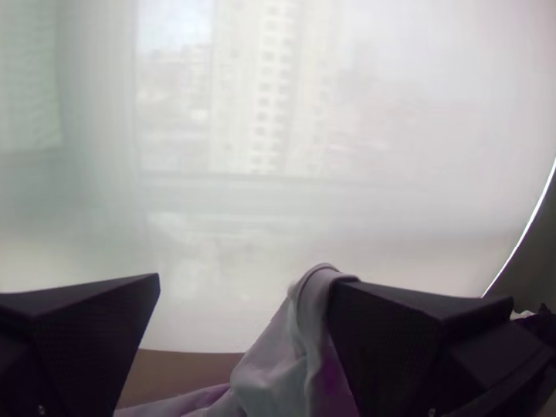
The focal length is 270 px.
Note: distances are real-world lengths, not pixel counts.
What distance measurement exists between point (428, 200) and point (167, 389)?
2.063 feet

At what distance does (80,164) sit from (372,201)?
536 mm

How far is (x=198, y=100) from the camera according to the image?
340 mm

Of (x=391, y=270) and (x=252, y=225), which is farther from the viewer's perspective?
(x=391, y=270)

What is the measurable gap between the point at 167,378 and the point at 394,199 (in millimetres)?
535

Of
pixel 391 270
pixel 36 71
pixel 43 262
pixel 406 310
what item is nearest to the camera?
pixel 406 310

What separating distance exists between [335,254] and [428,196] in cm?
24.8

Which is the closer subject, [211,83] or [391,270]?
[211,83]

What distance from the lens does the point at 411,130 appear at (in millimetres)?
426

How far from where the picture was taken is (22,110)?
0.26 metres

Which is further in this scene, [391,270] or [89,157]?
[391,270]

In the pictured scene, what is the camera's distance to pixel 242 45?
308 mm

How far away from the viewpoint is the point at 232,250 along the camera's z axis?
510 mm

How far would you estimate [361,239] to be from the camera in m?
0.56

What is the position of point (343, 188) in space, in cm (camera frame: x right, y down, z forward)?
(12.0, -3.7, 47.7)

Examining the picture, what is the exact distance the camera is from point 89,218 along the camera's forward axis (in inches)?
15.55

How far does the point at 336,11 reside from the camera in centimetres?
29.6

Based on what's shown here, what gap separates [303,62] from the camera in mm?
335

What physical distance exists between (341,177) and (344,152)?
0.05m

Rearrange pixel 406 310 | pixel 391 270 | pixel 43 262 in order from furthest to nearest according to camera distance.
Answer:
pixel 391 270, pixel 43 262, pixel 406 310

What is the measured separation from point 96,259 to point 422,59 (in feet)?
2.37

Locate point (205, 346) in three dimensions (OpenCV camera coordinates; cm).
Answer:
(-15.8, 32.1, 54.3)

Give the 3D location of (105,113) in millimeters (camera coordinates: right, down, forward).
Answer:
(-247, -143, 313)
